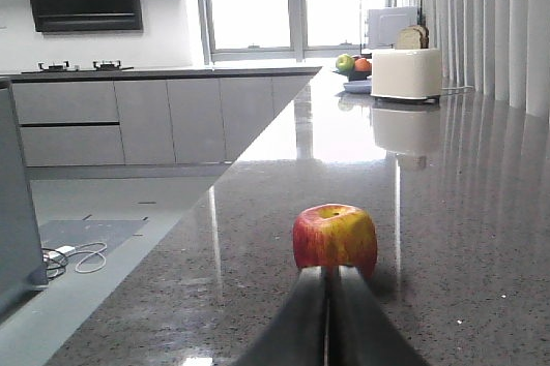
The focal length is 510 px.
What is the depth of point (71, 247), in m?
2.869
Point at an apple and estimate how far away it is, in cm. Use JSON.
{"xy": [336, 237], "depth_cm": 41.4}
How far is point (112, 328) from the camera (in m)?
0.394
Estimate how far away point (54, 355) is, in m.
0.361
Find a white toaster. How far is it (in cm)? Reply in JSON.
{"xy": [407, 72], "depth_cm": 159.5}
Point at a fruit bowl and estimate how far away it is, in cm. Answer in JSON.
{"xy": [352, 66], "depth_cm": 241.1}
